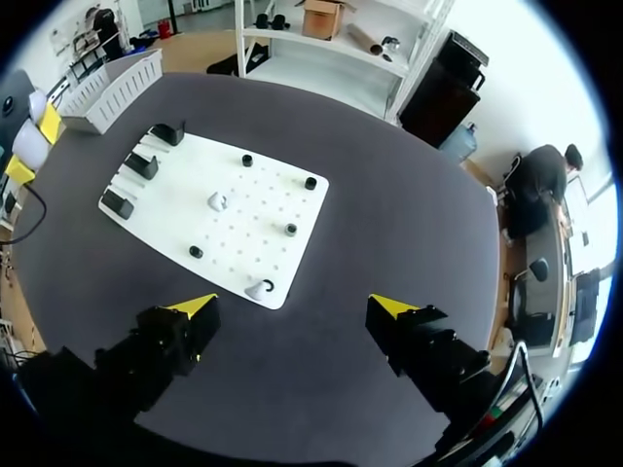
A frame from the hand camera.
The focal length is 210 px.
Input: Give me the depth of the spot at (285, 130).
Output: 27.1 centimetres
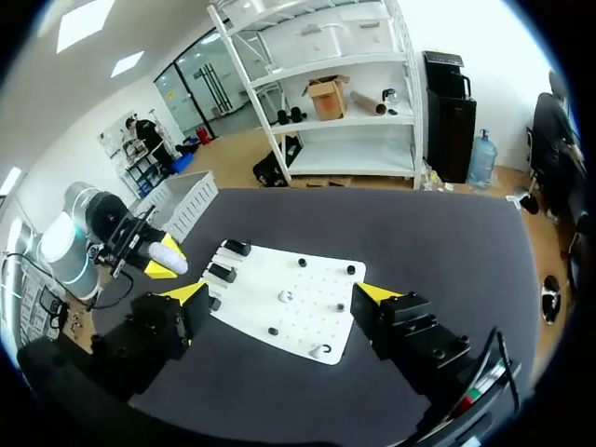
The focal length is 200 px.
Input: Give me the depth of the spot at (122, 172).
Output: 284.5 centimetres
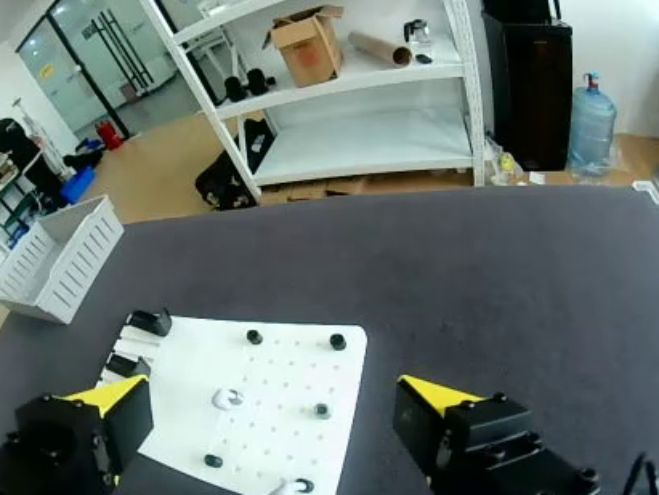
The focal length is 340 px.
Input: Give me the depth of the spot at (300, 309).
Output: 32.4 centimetres
